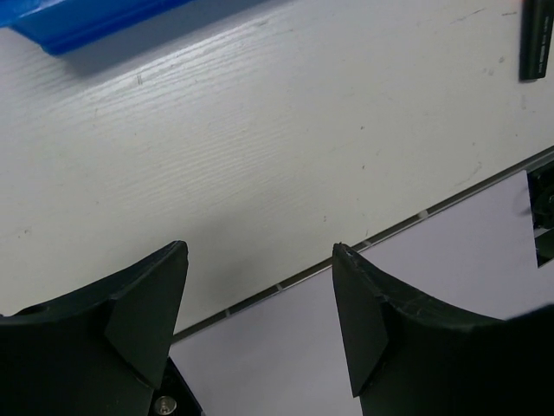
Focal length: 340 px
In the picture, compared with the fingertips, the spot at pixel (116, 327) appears lower.
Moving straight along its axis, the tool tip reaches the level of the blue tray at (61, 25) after 5.0 inches.
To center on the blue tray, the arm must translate left.
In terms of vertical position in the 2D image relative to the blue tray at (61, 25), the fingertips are further down.
